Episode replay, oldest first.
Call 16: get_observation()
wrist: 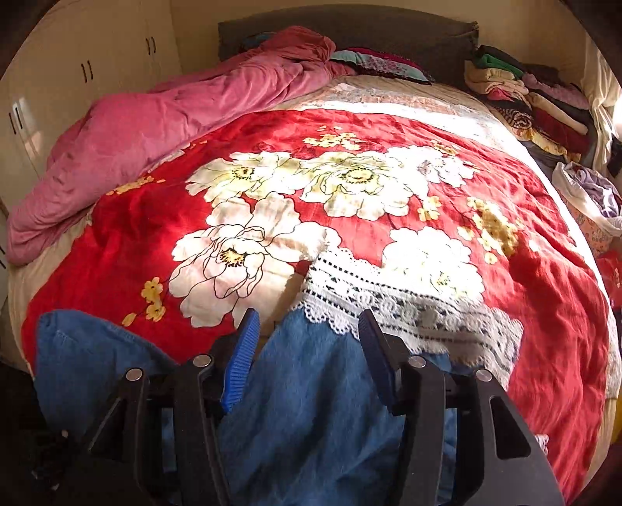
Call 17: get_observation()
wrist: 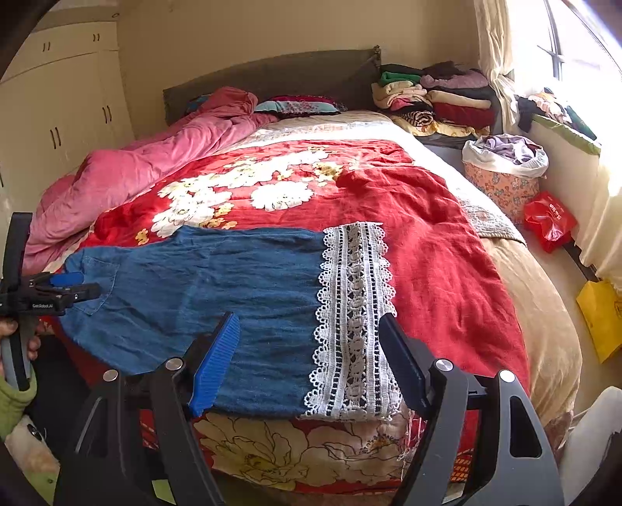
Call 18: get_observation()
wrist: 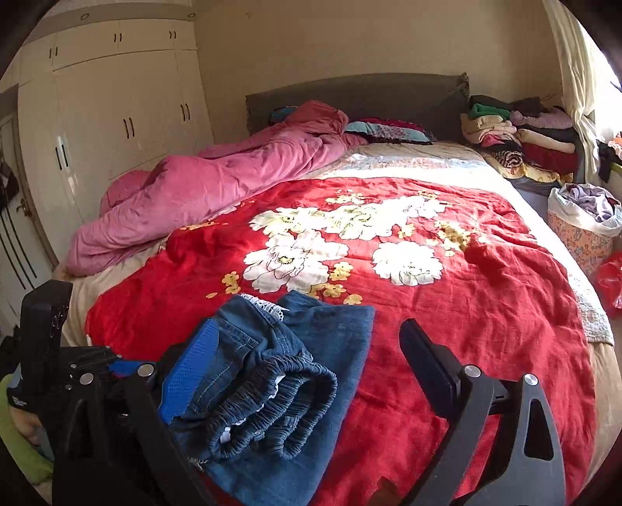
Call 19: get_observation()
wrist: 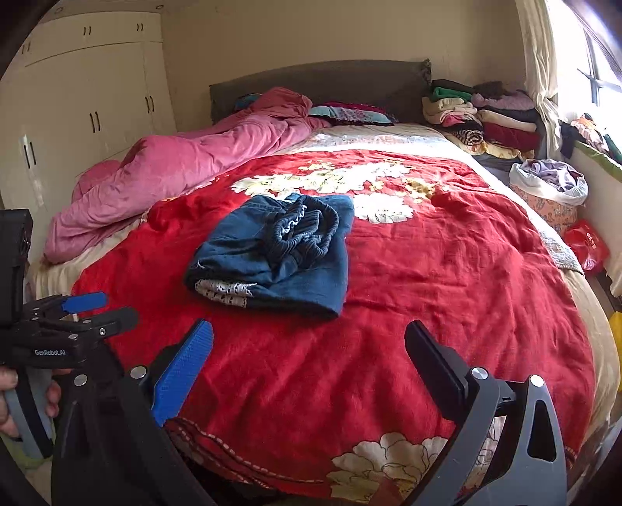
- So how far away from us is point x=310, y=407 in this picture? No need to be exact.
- Roughly 17 centimetres
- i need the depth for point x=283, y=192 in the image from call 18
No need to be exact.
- Roughly 76 centimetres
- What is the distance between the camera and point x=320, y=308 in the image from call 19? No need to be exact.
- Roughly 22 centimetres
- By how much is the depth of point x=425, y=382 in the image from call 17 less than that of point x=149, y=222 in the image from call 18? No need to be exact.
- 46 centimetres
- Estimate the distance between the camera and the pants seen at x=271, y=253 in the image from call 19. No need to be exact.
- Roughly 25 centimetres
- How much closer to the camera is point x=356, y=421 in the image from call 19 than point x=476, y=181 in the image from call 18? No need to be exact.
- 48 centimetres
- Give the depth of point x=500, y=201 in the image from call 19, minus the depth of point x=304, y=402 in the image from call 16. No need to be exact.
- 19 centimetres
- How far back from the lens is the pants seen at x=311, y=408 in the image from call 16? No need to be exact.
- Roughly 12 centimetres
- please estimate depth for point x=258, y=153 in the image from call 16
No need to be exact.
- Roughly 35 centimetres
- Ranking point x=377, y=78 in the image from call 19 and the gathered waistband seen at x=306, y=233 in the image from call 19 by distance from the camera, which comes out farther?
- Point x=377, y=78 in the image from call 19
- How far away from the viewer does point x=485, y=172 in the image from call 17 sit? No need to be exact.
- Roughly 104 centimetres
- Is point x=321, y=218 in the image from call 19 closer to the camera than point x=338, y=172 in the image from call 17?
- Yep
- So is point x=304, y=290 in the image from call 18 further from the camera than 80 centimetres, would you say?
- Nope
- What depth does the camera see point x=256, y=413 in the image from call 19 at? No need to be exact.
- Roughly 17 centimetres
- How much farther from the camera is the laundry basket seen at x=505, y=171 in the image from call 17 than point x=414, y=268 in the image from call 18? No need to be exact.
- 57 centimetres
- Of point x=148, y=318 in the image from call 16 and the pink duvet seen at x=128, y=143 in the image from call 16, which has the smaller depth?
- Point x=148, y=318 in the image from call 16
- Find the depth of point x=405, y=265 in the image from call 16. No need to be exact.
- Roughly 21 centimetres
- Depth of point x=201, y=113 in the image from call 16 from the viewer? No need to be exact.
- Roughly 45 centimetres
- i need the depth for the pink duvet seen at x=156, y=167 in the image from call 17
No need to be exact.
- Roughly 66 centimetres
